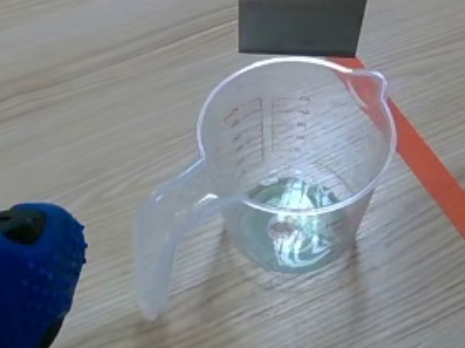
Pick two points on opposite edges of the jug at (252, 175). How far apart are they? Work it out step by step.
True span: about 12.3 cm
Edge pixels: (139, 210), (394, 133)
Span in pixels = sqrt((394 - 139)^2 + (210 - 133)^2) = 266 px
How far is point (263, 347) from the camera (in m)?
0.341
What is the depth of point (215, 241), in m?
0.374
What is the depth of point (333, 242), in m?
0.336
